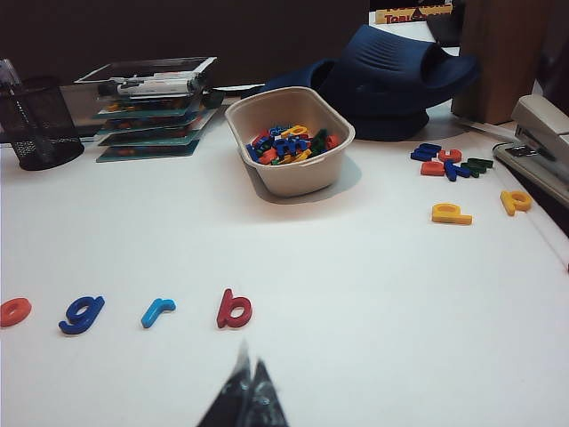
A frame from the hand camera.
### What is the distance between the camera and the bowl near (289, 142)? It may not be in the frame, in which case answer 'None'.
46.3 centimetres

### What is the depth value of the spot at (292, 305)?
29.1 centimetres

